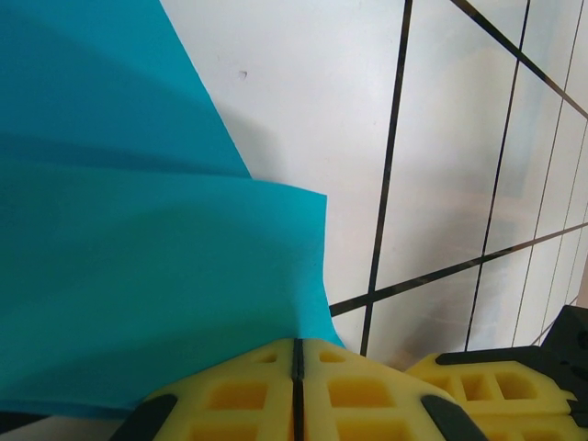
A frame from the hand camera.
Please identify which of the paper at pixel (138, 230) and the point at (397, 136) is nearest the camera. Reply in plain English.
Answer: I'd say the paper at pixel (138, 230).
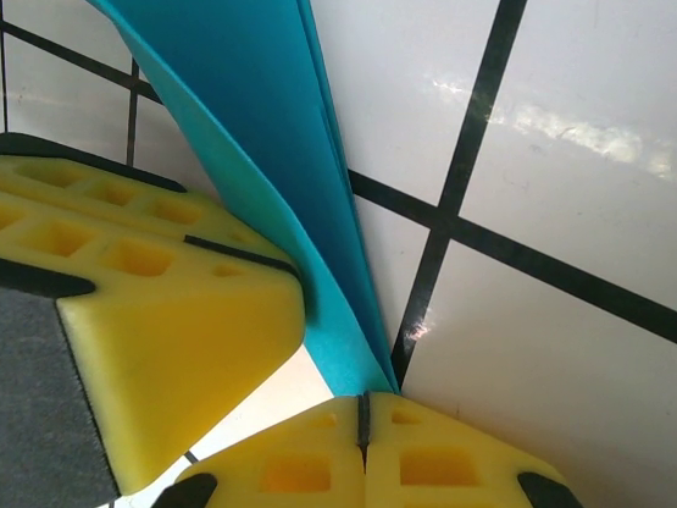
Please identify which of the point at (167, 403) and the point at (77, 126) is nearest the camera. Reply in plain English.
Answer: I'd say the point at (167, 403).
